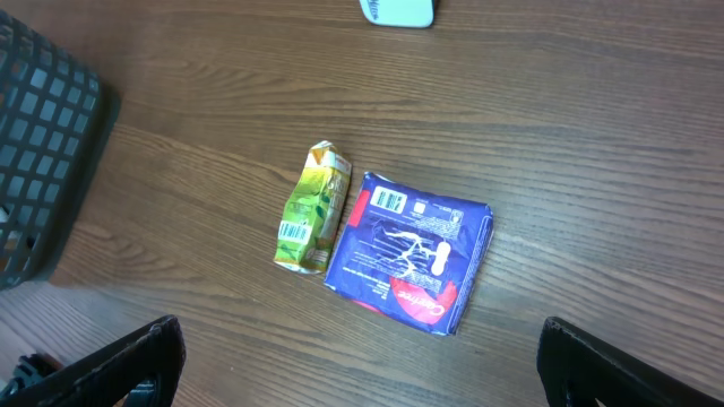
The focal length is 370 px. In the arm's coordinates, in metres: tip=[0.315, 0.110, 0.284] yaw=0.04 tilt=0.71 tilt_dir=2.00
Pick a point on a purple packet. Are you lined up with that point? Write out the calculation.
Purple packet: pixel (419, 233)
Spot straight below the gripper: (444, 298)
Offset right in the picture ≈ -0.020 m
Offset up in the picture ≈ 0.057 m
Picture right, in the arm's axes = (cos(yaw), sin(yaw)) = (cos(0.04), sin(0.04)) = (0.999, 0.040)
Picture up, in the arm's axes = (-sin(yaw), cos(yaw)) = (-0.040, 0.999)
Move = offset right · picture right + offset up · picture up = -0.020 · (0.999, 0.040) + 0.057 · (-0.040, 0.999) = (-0.022, 0.056) m
Goal = tip + move = (0.315, 0.110) + (-0.022, 0.056) = (0.293, 0.166) m
Distance to move = √((-0.022)² + 0.056²) = 0.060 m
Lined up (within 0.02 m)? 0.060 ≥ 0.02, so no
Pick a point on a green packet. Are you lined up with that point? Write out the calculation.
Green packet: pixel (312, 208)
Spot straight below the gripper: (444, 298)
Offset right in the picture ≈ -0.130 m
Offset up in the picture ≈ 0.088 m
Picture right, in the arm's axes = (cos(yaw), sin(yaw)) = (cos(0.04), sin(0.04)) = (0.999, 0.040)
Picture up, in the arm's axes = (-sin(yaw), cos(yaw)) = (-0.040, 0.999)
Move = offset right · picture right + offset up · picture up = -0.130 · (0.999, 0.040) + 0.088 · (-0.040, 0.999) = (-0.133, 0.083) m
Goal = tip + move = (0.315, 0.110) + (-0.133, 0.083) = (0.182, 0.193) m
Distance to move = √((-0.133)² + 0.083²) = 0.157 m
Lined up (within 0.02 m)? 0.157 ≥ 0.02, so no
